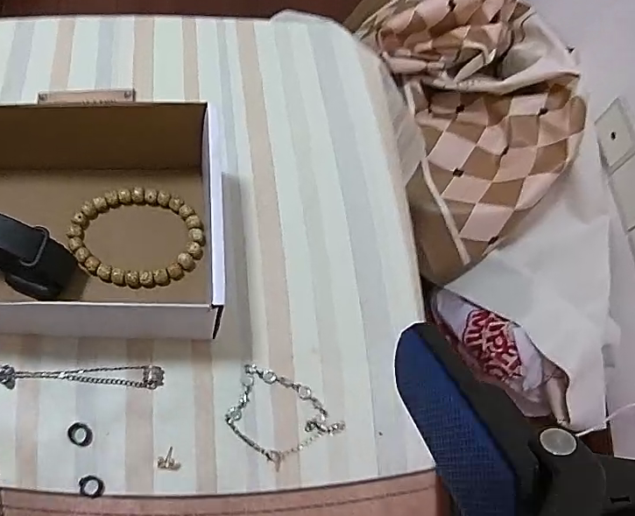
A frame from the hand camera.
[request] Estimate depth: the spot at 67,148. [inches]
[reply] 12.1in.
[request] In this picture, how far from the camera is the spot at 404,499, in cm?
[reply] 29.9cm.
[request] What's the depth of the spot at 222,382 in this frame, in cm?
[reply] 30.3cm.
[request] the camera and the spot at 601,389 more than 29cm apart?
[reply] Yes.
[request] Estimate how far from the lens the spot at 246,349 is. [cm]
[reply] 31.3cm.
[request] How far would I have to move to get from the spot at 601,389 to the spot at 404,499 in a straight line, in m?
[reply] 0.475m.
